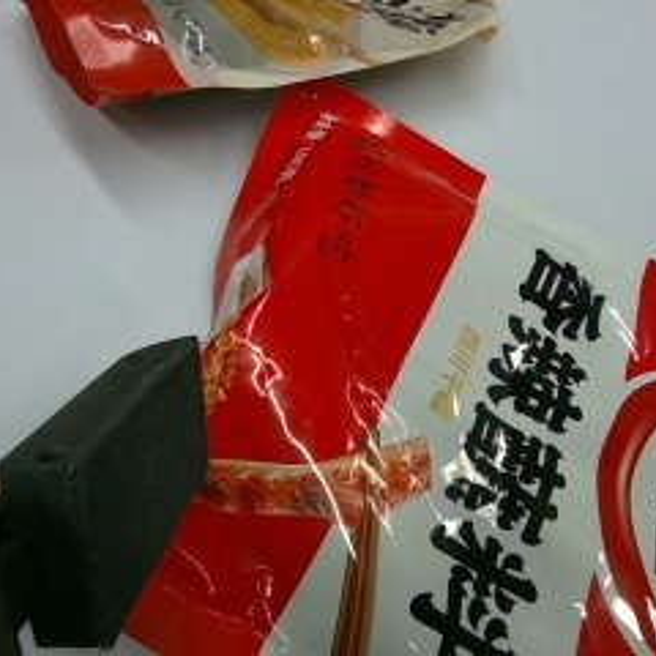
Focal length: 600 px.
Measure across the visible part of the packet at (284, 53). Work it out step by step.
True span ≈ 10.9 cm
Edges: (47, 53), (427, 53)
Span in pixels = 427 - 47 = 380 px
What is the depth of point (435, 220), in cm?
15.5
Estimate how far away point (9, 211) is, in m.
0.150
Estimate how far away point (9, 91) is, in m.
0.170
